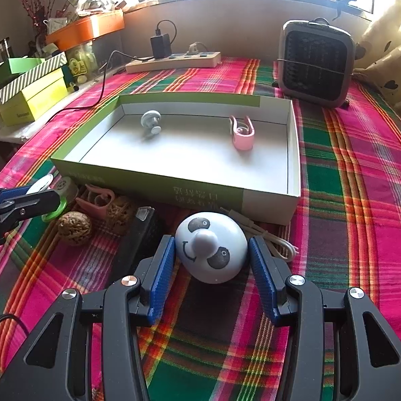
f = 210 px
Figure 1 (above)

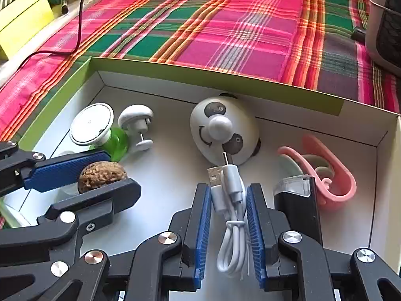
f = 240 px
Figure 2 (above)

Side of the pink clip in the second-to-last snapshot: left.
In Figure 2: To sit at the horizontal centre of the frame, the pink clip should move left.
